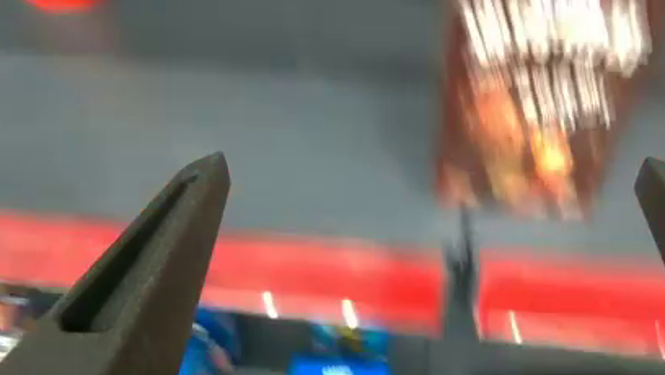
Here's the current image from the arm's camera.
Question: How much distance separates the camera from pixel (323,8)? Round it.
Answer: Maybe 49 cm.

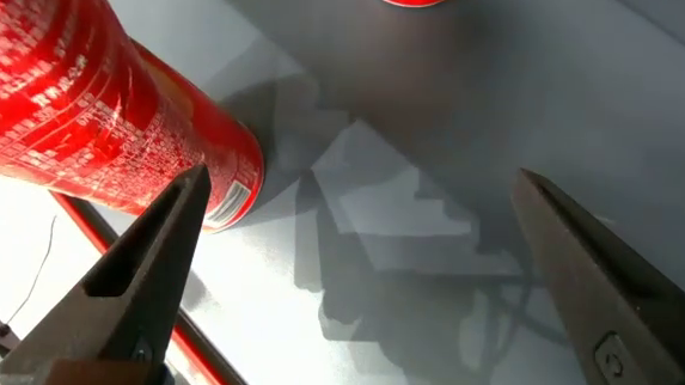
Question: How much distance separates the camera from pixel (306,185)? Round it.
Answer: Maybe 24 cm.

